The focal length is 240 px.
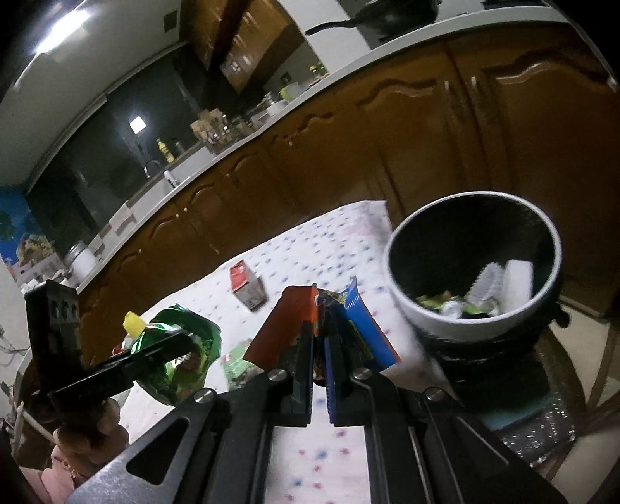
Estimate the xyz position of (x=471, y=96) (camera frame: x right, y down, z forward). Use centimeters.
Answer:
(34.5, -37.5, 33.7)

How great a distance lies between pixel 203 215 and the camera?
55.37 inches

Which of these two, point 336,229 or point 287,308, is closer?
point 287,308

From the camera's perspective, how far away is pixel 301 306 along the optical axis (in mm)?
123

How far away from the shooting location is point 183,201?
1.320m

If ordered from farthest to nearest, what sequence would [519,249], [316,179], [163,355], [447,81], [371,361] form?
[316,179] → [447,81] → [519,249] → [163,355] → [371,361]

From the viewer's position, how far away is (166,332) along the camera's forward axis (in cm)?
16.9

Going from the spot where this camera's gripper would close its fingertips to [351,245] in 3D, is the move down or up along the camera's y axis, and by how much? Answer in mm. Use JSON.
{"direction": "up", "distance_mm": 69}

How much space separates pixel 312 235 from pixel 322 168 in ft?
2.639

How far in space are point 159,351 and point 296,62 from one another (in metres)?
1.947

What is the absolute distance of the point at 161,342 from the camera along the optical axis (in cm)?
15.3

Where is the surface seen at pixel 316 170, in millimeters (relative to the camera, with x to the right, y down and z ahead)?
(11, -503, 1174)

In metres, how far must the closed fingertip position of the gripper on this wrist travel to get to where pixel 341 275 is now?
0.187

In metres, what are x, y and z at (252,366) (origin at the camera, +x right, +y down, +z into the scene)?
(-0.064, 0.103, 0.226)

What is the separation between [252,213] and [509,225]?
1.516 meters

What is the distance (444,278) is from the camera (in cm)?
31.3

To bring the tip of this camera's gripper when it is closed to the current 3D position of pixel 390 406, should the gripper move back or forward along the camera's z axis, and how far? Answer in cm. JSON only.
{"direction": "back", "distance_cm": 7.0}

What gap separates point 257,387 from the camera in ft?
0.231

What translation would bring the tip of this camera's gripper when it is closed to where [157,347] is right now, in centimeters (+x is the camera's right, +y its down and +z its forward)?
(-12.4, 2.7, 2.1)

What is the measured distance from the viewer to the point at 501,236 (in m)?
0.249

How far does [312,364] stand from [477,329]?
143 millimetres

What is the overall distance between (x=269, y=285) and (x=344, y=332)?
0.935 ft

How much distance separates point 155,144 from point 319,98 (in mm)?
1728

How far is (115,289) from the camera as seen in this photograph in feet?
4.016

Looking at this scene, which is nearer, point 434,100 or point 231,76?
point 434,100

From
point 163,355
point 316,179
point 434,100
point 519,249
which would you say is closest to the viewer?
point 163,355

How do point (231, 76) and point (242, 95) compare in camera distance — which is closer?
point (231, 76)
